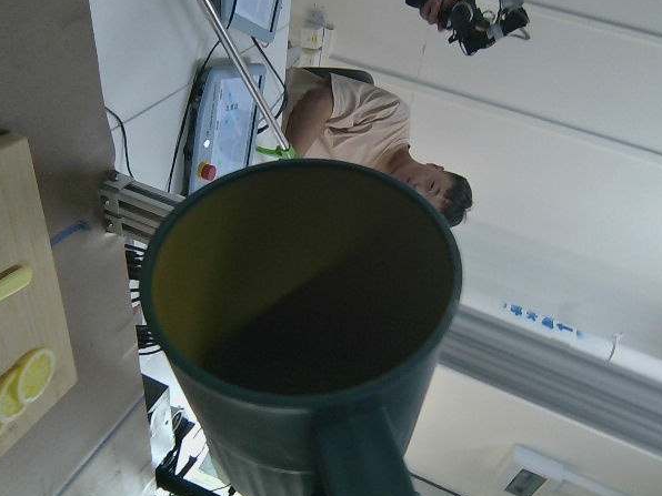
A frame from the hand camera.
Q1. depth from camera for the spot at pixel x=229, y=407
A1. 10.6 cm, roughly.

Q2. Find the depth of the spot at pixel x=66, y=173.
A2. Looks like 49.4 cm.

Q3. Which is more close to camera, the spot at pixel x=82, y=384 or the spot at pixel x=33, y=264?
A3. The spot at pixel x=33, y=264 sits closer.

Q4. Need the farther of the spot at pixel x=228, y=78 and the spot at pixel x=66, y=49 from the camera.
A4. The farther one is the spot at pixel x=228, y=78.

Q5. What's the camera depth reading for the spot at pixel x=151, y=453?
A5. Looks like 89.2 cm.

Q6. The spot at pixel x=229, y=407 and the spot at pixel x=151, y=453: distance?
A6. roughly 89.8 cm

